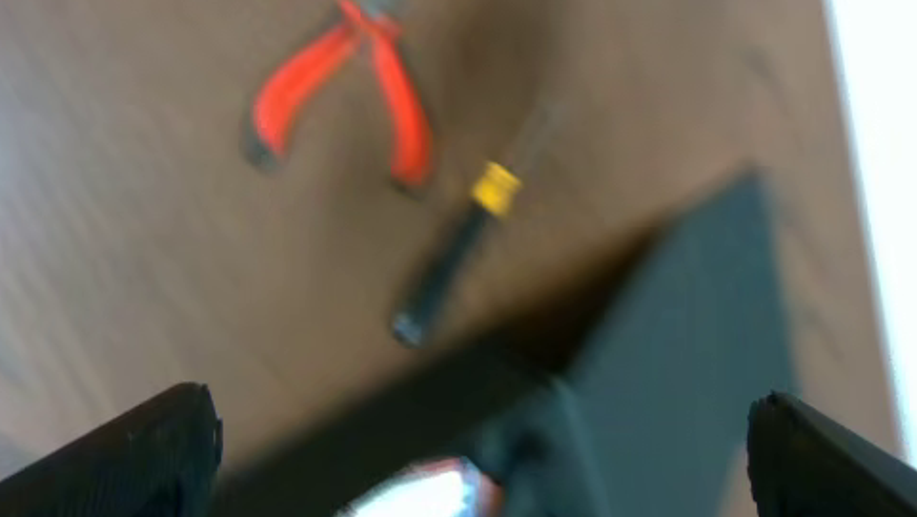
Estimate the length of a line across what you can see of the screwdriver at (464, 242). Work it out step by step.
Physical size ≈ 14.8 cm
Opposite edges: (404, 342), (549, 102)
Size in pixels = √((549 − 404)² + (342 − 102)²) = 280 px
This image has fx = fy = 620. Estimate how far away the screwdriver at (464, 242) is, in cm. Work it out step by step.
Depth = focal length × physical size ÷ size in pixels = 620 × 14.8 ÷ 280 = 32.8 cm
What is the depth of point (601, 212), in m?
0.366
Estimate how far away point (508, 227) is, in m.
0.335
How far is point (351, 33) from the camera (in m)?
0.280
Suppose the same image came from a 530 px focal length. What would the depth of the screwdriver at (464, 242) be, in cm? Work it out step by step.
Depth = focal length × physical size ÷ size in pixels = 530 × 14.8 ÷ 280 = 28.0 cm
